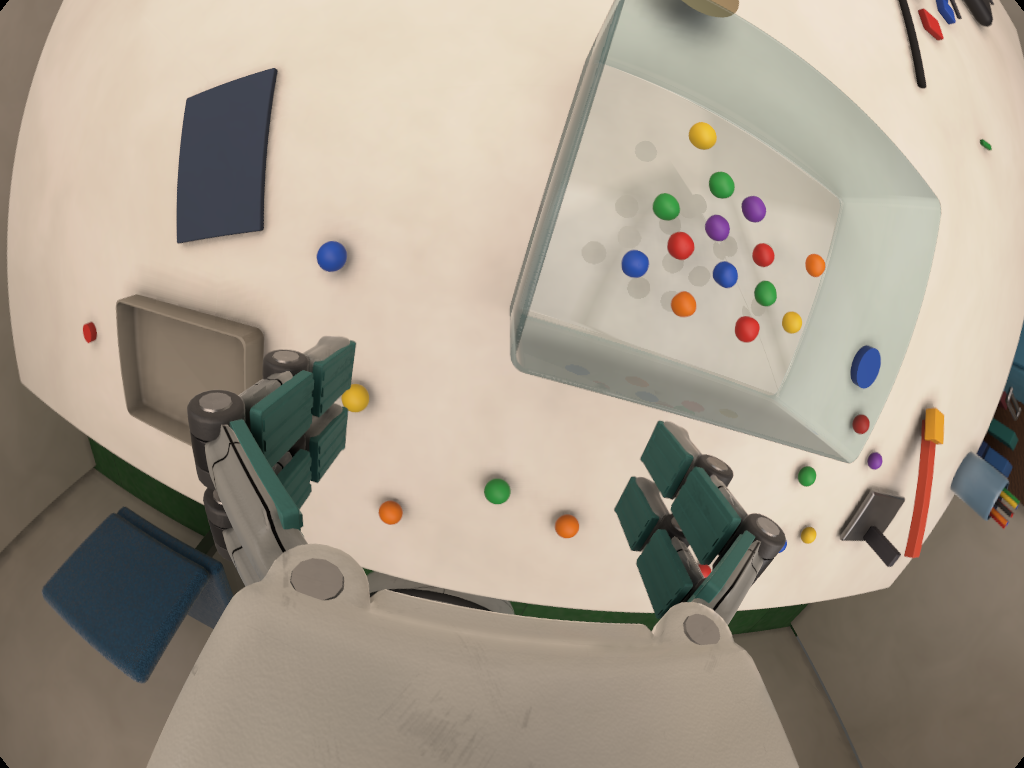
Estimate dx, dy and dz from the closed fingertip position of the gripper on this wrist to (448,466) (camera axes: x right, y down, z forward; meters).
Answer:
(-0.057, 0.060, 0.217)

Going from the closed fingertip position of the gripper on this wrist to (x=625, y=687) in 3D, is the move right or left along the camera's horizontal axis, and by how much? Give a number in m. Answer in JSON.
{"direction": "right", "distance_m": 0.020}

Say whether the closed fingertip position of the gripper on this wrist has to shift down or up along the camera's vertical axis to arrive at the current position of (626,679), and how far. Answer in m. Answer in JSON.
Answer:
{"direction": "down", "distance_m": 0.019}

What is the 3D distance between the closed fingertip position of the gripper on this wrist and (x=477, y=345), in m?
0.182

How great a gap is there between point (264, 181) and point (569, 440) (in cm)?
37.4

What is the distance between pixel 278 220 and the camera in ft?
0.896

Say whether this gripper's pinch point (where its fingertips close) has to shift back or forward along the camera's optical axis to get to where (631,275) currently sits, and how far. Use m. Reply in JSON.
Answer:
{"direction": "forward", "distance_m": 0.100}

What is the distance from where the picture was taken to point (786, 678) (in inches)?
55.93

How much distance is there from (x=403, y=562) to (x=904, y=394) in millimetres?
736

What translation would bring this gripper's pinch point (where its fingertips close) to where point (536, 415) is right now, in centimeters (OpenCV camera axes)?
(2.8, 0.8, 19.7)

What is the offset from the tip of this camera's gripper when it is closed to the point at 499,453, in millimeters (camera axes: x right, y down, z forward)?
(-6, 46, 212)

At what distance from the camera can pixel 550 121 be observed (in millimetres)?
251

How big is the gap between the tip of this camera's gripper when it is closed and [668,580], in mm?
83

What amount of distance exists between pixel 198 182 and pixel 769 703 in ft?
1.544

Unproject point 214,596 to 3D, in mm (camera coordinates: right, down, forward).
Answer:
(-968, 691, 836)

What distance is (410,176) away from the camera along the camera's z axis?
266mm

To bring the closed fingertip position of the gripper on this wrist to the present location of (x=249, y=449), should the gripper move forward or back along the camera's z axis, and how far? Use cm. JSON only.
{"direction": "back", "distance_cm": 8.5}

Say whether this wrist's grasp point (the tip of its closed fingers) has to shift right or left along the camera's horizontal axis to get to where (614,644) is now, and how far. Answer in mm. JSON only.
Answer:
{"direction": "right", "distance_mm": 21}

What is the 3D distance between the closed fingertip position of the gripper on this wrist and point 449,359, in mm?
188

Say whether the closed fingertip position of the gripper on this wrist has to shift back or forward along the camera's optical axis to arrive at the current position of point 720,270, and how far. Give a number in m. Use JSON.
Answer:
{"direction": "forward", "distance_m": 0.094}
